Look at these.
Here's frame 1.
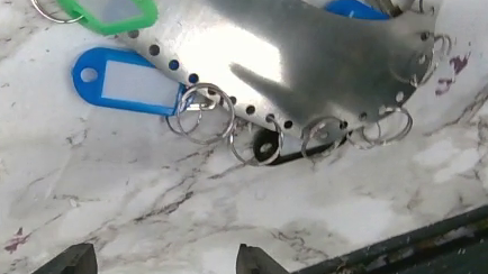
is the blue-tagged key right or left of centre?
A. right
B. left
B
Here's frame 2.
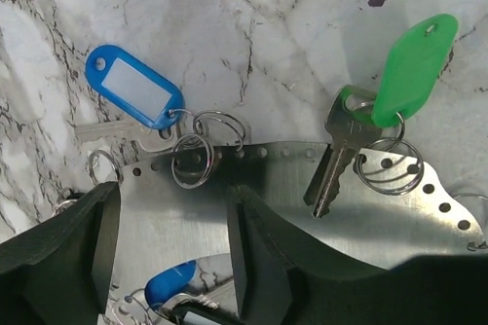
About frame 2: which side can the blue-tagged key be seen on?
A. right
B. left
B
